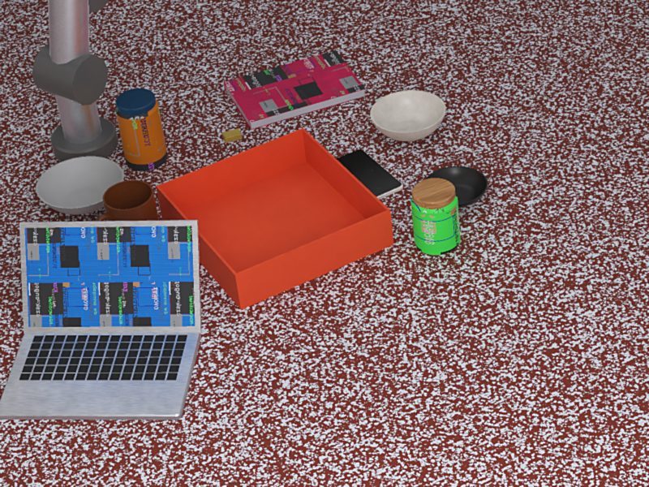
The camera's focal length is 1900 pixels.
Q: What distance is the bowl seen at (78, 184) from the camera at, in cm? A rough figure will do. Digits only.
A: 355
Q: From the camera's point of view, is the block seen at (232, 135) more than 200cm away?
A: yep
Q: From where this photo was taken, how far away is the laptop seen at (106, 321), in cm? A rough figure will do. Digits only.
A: 318
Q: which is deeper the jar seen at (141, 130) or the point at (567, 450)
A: jar seen at (141, 130)
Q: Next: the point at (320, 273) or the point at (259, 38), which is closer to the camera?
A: point at (320, 273)
